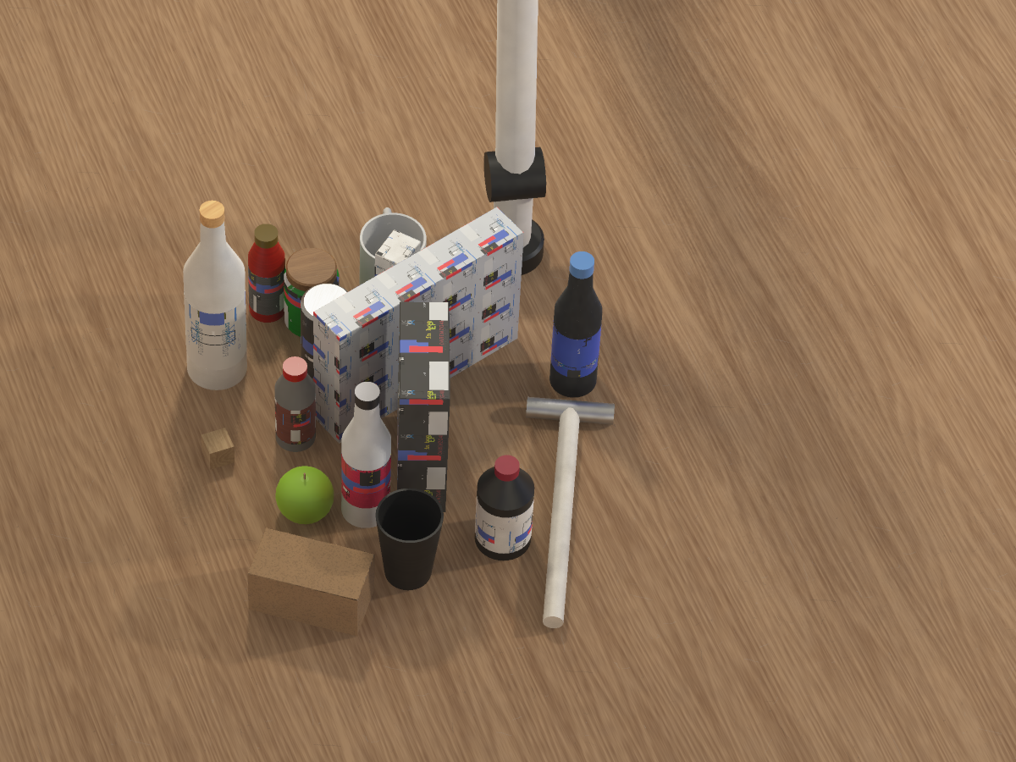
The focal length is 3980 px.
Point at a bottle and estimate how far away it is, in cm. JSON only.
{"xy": [365, 459], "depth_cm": 478.9}
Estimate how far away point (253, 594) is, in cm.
478.5
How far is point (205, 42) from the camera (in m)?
5.403
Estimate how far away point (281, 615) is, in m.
4.801
